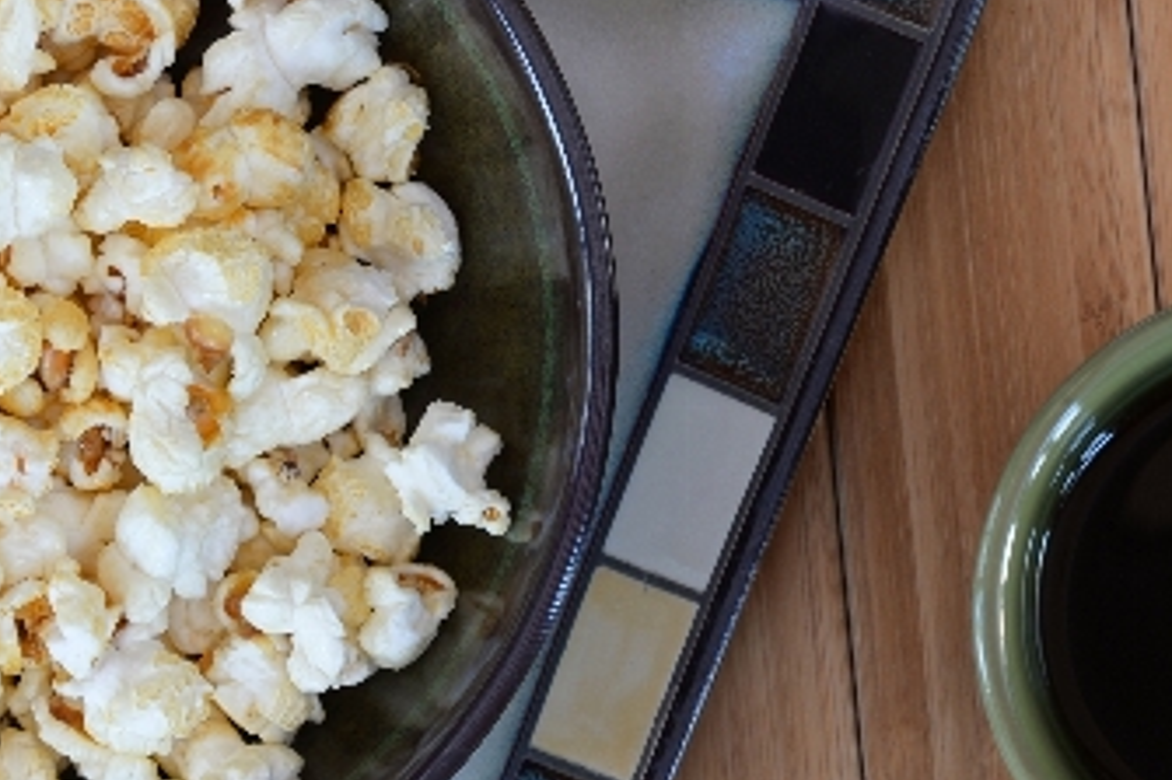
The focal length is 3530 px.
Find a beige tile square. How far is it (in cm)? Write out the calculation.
Location: (613, 673)
Edges: (579, 764), (648, 585)
Size in the image = sqrt((648 - 579)**2 + (764 - 585)**2) = 192 px
Actual size ~ 2.6 cm
Distance = focal length * actual size / size in the image = 3530 * 2.6 / 192 = 47.8 cm
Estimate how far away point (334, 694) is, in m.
0.460
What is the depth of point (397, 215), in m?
0.456
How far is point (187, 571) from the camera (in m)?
0.444
